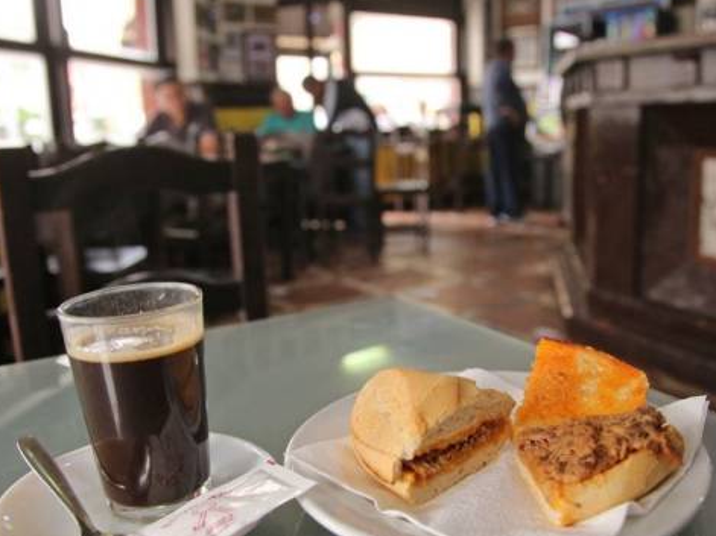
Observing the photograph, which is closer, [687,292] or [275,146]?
[687,292]

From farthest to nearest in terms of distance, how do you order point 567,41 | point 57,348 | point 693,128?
point 567,41 > point 693,128 > point 57,348

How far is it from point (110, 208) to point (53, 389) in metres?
0.52

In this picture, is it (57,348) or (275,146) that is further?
(275,146)

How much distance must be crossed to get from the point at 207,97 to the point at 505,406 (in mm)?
6771

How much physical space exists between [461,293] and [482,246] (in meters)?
1.89

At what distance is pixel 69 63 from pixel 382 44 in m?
5.10

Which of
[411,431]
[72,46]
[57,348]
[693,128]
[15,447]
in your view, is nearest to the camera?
[411,431]

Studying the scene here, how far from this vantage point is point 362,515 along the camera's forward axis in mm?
530

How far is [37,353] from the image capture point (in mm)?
1257

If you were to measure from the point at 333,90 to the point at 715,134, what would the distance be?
3994 mm

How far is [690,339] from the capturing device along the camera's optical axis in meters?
2.77

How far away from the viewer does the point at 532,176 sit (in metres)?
9.25

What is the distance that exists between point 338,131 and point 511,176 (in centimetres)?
293

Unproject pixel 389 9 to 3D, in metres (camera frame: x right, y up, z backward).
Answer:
(0.41, 3.33, -9.34)

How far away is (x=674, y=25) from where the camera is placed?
4418 millimetres

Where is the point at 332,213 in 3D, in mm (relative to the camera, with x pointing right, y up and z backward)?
(-211, 448, -5926)

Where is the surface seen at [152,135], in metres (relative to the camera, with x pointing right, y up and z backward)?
(-1.56, 1.01, -5.53)

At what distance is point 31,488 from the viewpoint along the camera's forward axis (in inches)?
23.9

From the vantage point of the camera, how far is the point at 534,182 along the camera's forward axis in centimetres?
924

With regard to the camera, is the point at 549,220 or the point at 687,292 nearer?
the point at 687,292

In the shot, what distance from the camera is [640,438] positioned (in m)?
0.54

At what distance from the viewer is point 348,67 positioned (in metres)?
8.95
